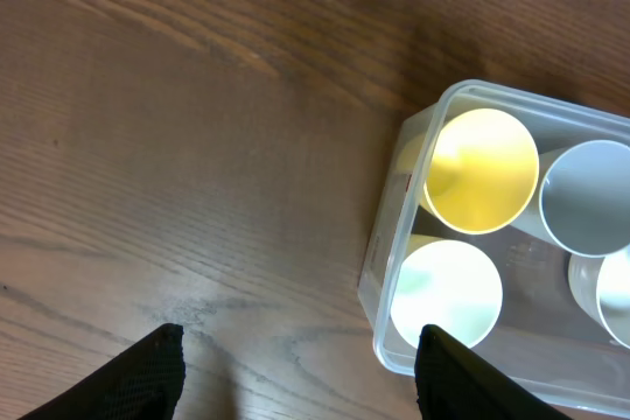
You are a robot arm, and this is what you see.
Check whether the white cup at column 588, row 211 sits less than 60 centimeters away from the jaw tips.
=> yes
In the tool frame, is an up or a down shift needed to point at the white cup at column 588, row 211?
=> down
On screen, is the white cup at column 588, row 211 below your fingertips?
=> no
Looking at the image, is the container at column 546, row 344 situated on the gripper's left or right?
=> right
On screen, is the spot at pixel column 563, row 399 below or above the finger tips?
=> below
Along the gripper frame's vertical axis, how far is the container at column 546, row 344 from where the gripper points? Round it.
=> 20 centimeters down
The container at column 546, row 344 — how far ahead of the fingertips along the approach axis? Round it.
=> 19 centimeters
